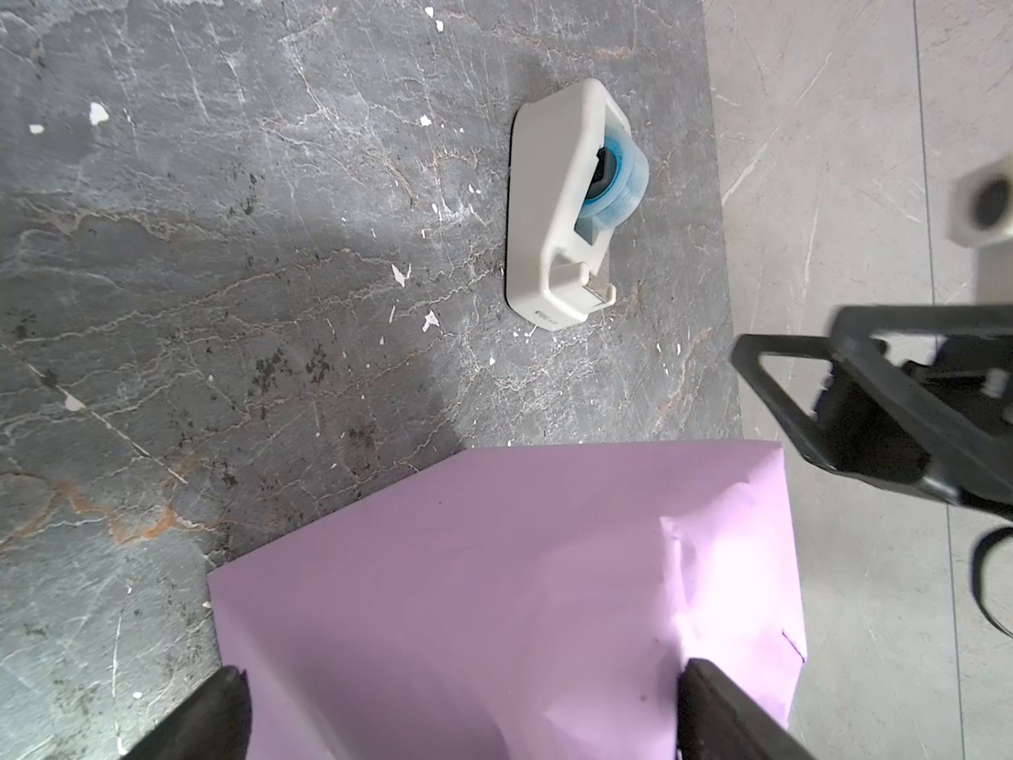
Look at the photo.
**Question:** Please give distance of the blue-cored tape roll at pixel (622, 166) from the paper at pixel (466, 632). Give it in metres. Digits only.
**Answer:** 0.244

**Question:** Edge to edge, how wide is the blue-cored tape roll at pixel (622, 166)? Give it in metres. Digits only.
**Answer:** 0.027

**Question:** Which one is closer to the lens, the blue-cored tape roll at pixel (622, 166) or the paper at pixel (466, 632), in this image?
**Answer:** paper

